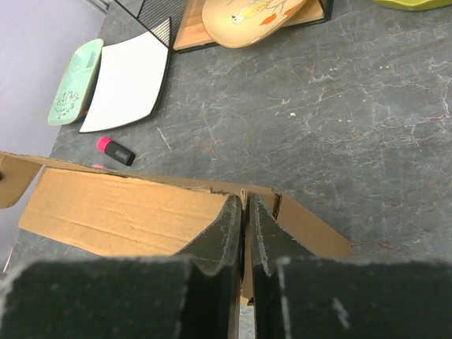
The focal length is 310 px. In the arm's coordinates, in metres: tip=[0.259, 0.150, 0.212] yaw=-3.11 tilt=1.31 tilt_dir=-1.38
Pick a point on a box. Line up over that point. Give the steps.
Box: pixel (111, 214)
Going straight down, the gripper lands at: (309, 228)
Offset right in the image ≈ -0.127 m
Offset up in the image ≈ 0.012 m
Image right, in the arm's axes = (cos(yaw), sin(yaw)) = (cos(-3.11), sin(-3.11)) = (-1.000, -0.032)
Image up, in the arm's axes = (-sin(yaw), cos(yaw)) = (0.032, -1.000)
Move = offset right * image right + offset up * image up = -0.127 * (-1.000, -0.032) + 0.012 * (0.032, -1.000) = (0.127, -0.008) m
Goal = tip + move = (0.259, 0.150) + (0.127, -0.008) = (0.386, 0.142) m
Distance to move = sqrt(0.127^2 + (-0.008)^2) = 0.127 m
Already lined up (within 0.02 m)? 0.127 >= 0.02, so no
